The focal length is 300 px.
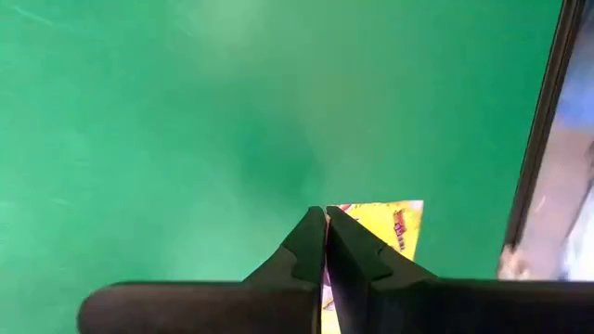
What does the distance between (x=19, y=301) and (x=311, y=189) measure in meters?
0.193

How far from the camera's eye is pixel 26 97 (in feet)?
0.515

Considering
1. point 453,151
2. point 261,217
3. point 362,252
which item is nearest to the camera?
point 362,252

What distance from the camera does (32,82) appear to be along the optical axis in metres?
0.156

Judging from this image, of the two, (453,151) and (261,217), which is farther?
(453,151)

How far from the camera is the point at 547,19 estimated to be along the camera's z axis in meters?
0.218

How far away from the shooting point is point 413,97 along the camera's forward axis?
20.9 centimetres

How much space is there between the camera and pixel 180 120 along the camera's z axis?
0.177 m

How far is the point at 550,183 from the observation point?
0.843 feet

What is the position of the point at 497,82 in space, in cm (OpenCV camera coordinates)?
(14.8, -6.5, 22.2)

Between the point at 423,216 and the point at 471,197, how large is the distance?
0.147 feet

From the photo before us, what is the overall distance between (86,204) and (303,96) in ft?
0.478

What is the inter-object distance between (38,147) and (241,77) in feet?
0.389

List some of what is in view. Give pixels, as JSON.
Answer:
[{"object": "yellow candy packet", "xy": [392, 228]}]

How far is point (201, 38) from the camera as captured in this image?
169mm

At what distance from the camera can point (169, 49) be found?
0.167 meters

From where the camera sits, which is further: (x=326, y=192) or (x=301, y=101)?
(x=326, y=192)

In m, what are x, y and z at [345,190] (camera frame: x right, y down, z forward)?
(0.033, 0.015, 0.215)
